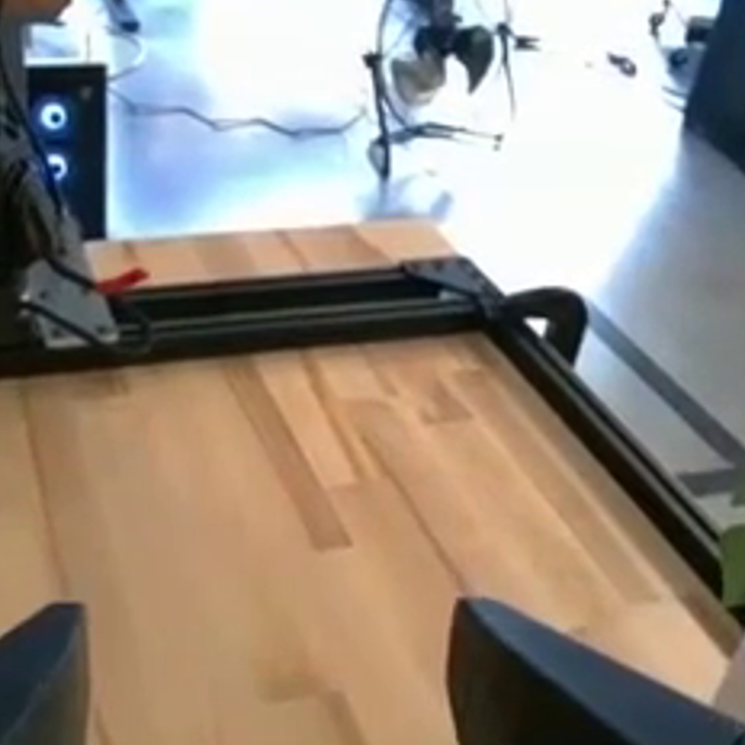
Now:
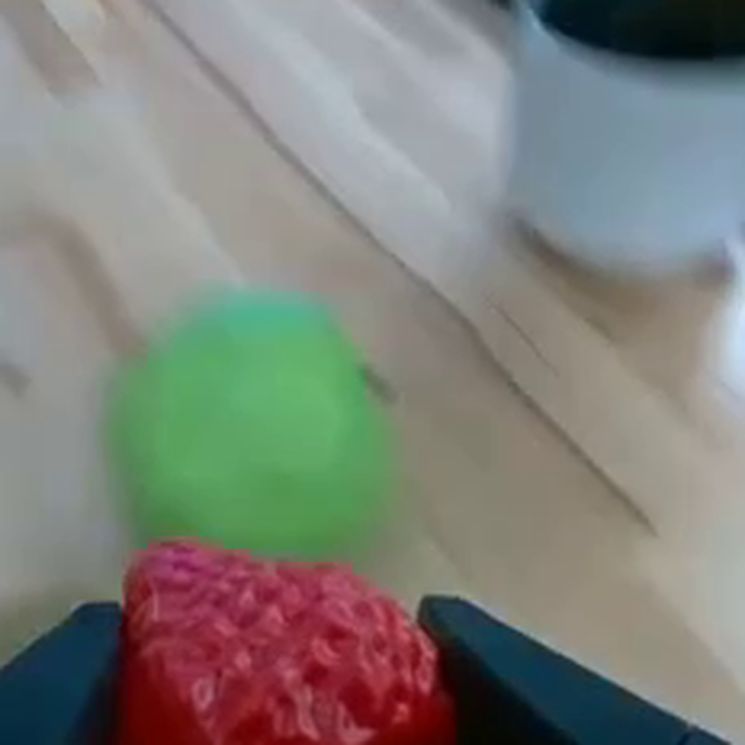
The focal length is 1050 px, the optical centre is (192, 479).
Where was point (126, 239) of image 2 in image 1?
[383, 715]
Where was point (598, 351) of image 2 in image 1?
out of view
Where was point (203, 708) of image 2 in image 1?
out of view
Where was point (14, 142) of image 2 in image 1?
[286, 593]
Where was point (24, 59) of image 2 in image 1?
[289, 507]
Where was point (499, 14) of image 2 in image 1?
[677, 558]
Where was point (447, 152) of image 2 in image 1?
hidden
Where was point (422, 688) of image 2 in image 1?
moved
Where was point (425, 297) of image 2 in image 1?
out of view
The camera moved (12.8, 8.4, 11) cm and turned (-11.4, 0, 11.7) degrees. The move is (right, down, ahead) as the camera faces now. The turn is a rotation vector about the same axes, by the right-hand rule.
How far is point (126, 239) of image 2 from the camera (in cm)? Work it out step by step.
Match in image 1: (383, 715)
Lens distortion: small
With the camera's turn undone = (383, 715) rotated by (11.4, 0, -11.7) degrees = (401, 461)
Shift in x = 401 − 126 = 275 px
Pixels from centre = 401 − 192 = 209 px
Depth = (focal length × move right − pixels from centre × move ahead) / shift = (1050 × 12.8 − 209 × 11) / 275 = (13440 − 2299) / 275 = 11141 / 275 = 40.5 cm
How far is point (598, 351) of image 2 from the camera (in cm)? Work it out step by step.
Match in image 1: out of view, so can't triangulate
Depth by eye ≈ 34.1 cm
